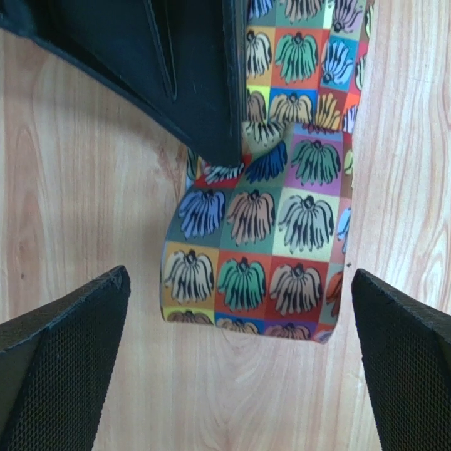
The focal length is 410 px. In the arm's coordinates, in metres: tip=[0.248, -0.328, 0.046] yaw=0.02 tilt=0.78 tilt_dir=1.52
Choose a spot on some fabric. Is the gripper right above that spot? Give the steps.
Fabric: pixel (259, 227)
Spot straight below the gripper: (239, 281)
Error right in the image: about 0.004 m
Error up in the image: about 0.021 m
Image right, in the arm's axes = (cos(yaw), sin(yaw)) = (cos(0.02), sin(0.02)) = (1.000, 0.020)
Image up, in the arm's axes = (-sin(yaw), cos(yaw)) = (-0.020, 1.000)
Move = error right * image right + error up * image up = 0.004 * (1.000, 0.020) + 0.021 * (-0.020, 1.000) = (0.004, 0.021) m
Target = tip + move = (0.248, -0.328) + (0.004, 0.021) = (0.252, -0.307) m
Length of the move = sqrt(0.004^2 + 0.021^2) = 0.021 m
Lined up (within 0.02 m)? 0.021 >= 0.02, so no
